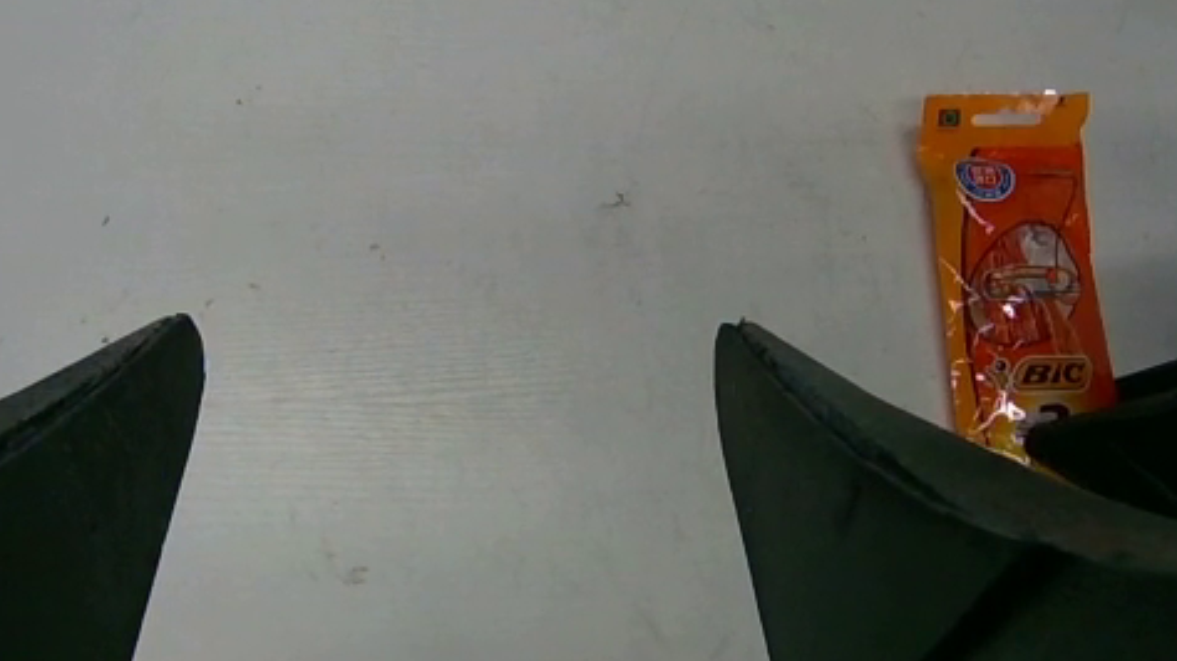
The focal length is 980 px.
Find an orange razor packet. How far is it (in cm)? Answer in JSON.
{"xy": [999, 152], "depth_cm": 42.1}
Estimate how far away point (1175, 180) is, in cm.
44.6
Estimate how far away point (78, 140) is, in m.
0.415
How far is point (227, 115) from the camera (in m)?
0.423
